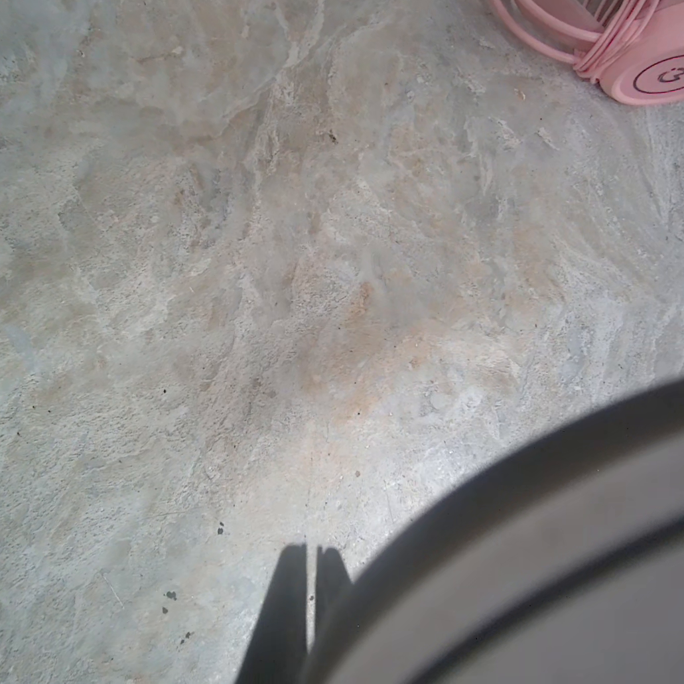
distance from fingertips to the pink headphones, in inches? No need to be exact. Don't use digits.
Seventeen inches

